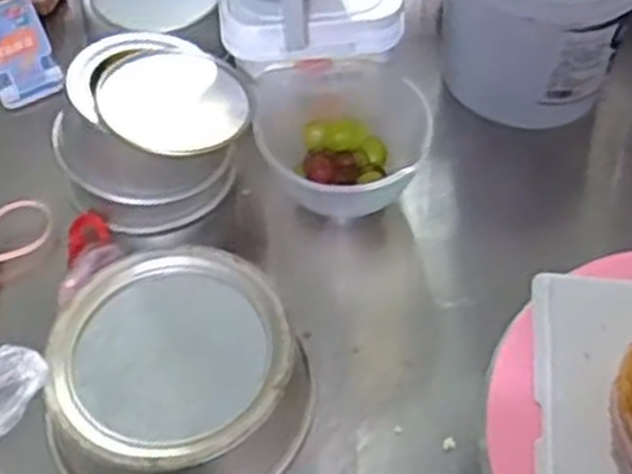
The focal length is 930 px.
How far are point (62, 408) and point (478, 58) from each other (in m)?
0.477

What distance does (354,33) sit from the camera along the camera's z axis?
2.756ft

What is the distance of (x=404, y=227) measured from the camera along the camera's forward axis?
0.864 metres

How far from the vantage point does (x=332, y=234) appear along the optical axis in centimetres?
90.4

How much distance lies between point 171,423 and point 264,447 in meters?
0.083

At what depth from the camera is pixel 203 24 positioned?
918 mm

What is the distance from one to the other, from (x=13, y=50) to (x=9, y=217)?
183mm

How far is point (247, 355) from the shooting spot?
0.708 metres

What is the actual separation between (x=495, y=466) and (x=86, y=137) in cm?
46.5

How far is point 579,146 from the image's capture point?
38.97 inches

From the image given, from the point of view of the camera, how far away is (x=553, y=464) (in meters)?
0.602

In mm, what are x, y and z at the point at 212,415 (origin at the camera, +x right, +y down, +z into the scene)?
(-73, 127, 686)

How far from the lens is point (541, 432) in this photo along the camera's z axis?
2.015 feet

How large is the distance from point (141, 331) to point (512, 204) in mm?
431

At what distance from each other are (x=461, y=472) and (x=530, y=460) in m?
0.120

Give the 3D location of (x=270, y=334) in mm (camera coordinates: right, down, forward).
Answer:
(-33, 73, 717)

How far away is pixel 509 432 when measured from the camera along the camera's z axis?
0.620m

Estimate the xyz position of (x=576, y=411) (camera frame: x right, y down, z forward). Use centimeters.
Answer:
(17.2, 11.5, 61.4)
